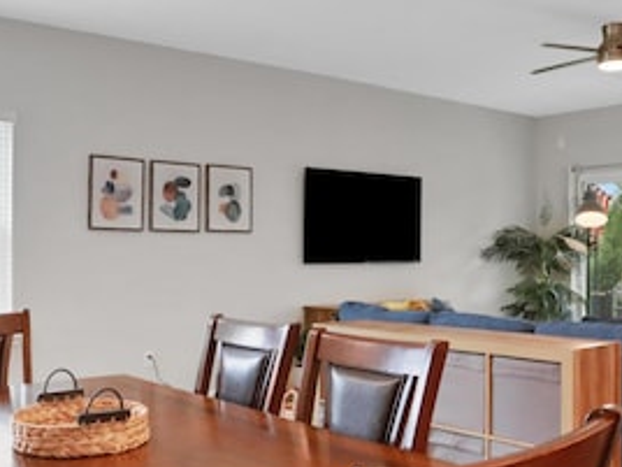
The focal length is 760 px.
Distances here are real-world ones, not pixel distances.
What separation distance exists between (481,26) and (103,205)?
2837 mm

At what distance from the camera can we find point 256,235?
6.09 metres

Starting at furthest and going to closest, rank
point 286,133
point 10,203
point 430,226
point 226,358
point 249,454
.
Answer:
1. point 430,226
2. point 286,133
3. point 10,203
4. point 226,358
5. point 249,454

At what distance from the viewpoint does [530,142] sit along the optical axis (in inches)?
338

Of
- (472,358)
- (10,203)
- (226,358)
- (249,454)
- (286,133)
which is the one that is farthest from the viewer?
(286,133)

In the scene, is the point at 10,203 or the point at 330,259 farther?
the point at 330,259

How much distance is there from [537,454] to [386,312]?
3275 millimetres

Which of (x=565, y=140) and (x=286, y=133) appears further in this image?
(x=565, y=140)

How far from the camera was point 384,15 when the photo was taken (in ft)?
16.1

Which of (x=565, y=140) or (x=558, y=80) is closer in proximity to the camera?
(x=558, y=80)

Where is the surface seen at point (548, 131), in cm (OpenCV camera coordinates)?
(262, -112, 849)

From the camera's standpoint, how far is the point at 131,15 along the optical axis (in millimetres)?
4817

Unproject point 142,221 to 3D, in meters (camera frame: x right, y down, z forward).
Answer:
(-1.21, -0.08, 5.40)

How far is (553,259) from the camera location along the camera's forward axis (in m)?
8.04

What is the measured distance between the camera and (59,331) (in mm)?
4982

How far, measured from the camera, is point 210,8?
471cm

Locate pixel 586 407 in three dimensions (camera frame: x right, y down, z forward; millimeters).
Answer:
(1030, 655, 2863)

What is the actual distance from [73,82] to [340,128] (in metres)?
2.44

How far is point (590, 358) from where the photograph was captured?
115 inches

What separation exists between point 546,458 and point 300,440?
835 millimetres

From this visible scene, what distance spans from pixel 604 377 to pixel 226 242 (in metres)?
3.46

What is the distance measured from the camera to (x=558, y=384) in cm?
296

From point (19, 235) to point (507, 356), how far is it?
10.6 feet
